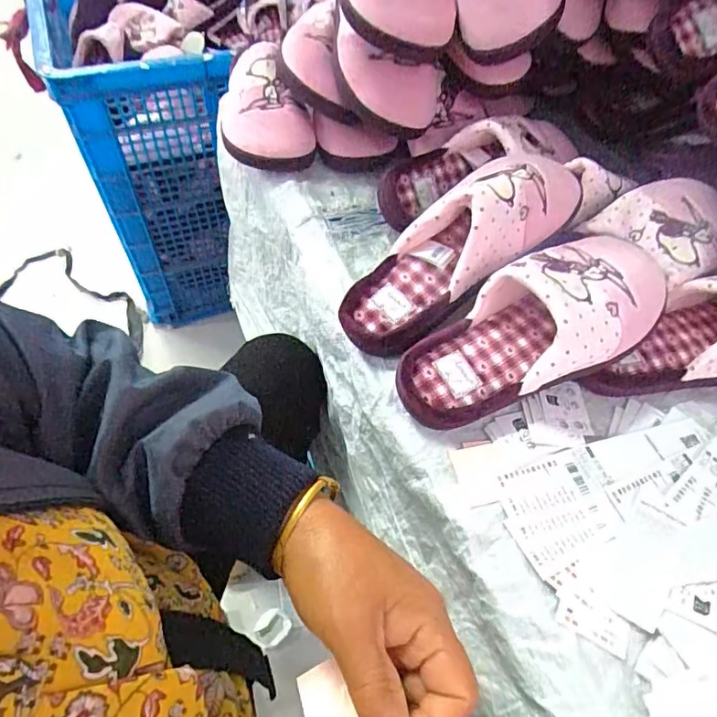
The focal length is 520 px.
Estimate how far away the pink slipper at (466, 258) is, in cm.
44.5
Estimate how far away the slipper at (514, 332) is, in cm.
40.4
